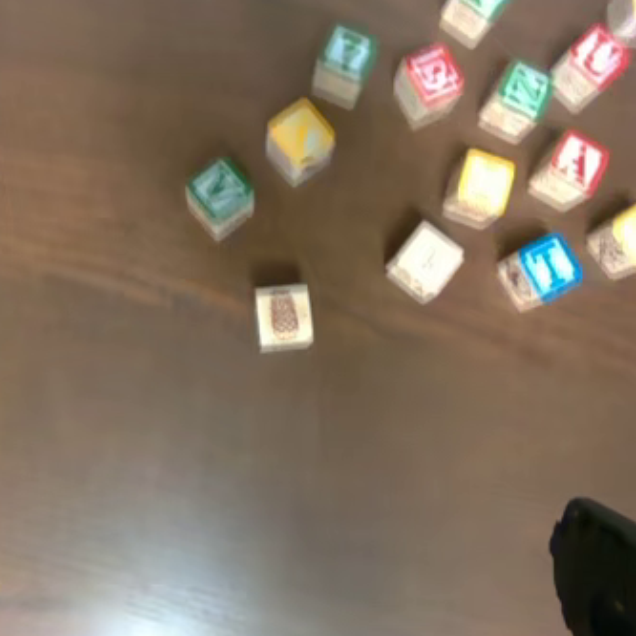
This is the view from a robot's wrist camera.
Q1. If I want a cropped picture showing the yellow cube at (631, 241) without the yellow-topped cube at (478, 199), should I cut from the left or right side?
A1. left

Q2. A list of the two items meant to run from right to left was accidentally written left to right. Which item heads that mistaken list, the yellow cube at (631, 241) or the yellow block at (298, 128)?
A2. the yellow block

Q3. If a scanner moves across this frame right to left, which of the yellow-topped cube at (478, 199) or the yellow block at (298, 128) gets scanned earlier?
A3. the yellow-topped cube

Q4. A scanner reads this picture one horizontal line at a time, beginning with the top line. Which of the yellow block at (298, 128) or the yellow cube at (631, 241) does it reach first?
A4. the yellow block

